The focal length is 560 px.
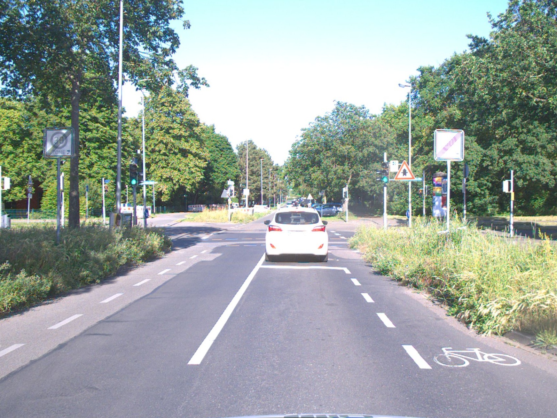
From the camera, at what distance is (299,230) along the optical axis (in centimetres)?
1490

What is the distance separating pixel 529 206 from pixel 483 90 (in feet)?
124

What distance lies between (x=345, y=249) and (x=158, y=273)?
26.4 ft

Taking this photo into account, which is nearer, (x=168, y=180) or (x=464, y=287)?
(x=464, y=287)

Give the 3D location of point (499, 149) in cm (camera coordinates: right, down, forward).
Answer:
(2112, -538, 5309)

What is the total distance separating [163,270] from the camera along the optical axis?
14044mm

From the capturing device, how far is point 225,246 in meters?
21.8

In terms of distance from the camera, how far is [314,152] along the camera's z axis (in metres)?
56.3

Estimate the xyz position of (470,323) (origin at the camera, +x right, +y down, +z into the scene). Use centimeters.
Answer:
(262, 149, 760)

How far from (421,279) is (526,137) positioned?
4586 centimetres

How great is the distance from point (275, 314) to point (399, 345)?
7.46ft

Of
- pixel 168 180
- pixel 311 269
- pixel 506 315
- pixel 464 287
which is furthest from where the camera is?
pixel 168 180

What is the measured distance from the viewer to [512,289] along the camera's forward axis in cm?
797

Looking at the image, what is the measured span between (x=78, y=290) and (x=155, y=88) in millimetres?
11128

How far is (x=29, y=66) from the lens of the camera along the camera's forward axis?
1638cm

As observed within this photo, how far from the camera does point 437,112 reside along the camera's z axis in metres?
65.7

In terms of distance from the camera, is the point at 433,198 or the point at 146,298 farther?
the point at 433,198

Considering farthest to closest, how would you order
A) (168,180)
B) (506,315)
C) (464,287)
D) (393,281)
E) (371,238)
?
(168,180) > (371,238) > (393,281) > (464,287) > (506,315)

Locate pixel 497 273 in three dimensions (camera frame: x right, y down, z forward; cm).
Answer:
(321, 91, 812)

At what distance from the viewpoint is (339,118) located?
183ft

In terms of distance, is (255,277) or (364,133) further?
(364,133)

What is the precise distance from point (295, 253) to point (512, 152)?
51.4 m

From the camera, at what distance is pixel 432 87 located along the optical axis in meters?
61.3
